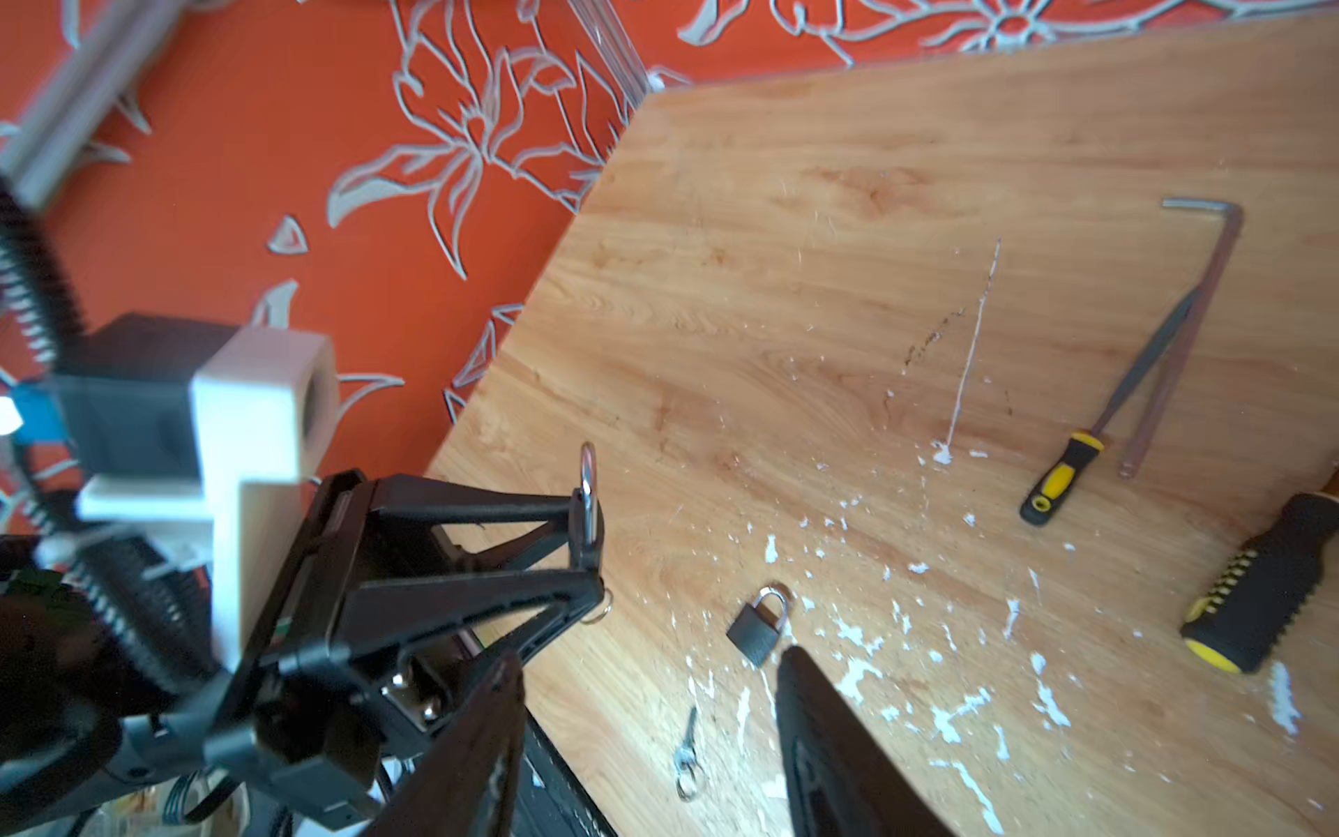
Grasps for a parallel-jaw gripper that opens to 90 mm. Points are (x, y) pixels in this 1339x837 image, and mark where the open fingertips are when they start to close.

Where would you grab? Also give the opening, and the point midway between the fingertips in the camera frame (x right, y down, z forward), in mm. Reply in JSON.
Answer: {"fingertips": [[1036, 451], [1103, 486]], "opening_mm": 37, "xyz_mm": [260, 37, 293]}

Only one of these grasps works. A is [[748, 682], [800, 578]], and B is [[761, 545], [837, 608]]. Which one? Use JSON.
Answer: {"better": "A", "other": "misses"}

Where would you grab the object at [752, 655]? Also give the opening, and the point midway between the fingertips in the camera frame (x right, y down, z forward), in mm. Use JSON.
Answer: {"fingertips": [[724, 594], [803, 663]], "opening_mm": 73, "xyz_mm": [81, 156, 353]}

